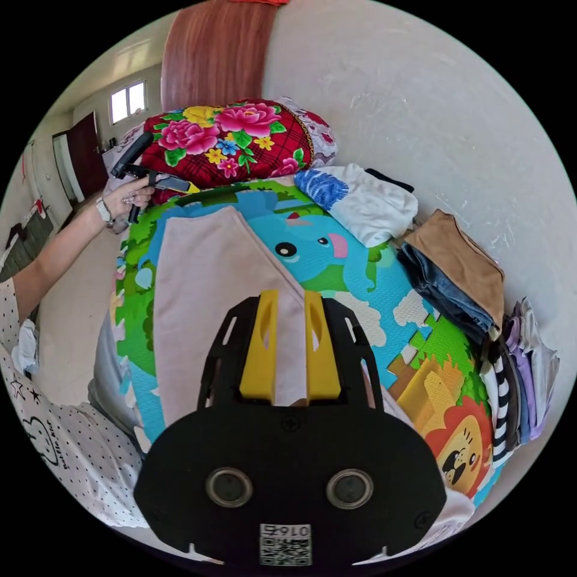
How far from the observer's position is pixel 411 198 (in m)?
0.389

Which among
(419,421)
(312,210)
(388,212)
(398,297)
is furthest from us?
(312,210)

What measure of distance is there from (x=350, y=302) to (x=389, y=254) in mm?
212

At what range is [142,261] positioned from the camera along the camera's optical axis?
0.279 metres

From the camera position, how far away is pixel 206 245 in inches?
12.51

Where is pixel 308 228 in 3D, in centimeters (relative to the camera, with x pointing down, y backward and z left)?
(-15.6, -39.0, -4.3)

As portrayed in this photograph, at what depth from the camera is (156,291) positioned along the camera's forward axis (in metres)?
0.246

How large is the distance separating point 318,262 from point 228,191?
1.237 feet

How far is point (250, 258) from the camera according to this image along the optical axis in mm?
309

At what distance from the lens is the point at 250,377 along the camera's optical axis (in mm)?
64

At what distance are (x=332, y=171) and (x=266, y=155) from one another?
0.238 m

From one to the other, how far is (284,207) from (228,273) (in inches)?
10.45

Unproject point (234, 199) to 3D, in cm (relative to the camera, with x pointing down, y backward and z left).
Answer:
(-27.0, -42.9, 16.4)

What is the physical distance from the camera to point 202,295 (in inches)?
10.08

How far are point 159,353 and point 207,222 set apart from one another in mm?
298

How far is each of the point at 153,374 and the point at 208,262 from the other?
0.213 m

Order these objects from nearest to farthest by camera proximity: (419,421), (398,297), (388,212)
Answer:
(419,421) < (398,297) < (388,212)

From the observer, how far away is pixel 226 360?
0.227 ft

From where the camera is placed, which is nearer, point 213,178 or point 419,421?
point 419,421

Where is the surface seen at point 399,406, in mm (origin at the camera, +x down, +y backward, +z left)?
(165, -184, -159)

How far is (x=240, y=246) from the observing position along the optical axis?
0.323 metres
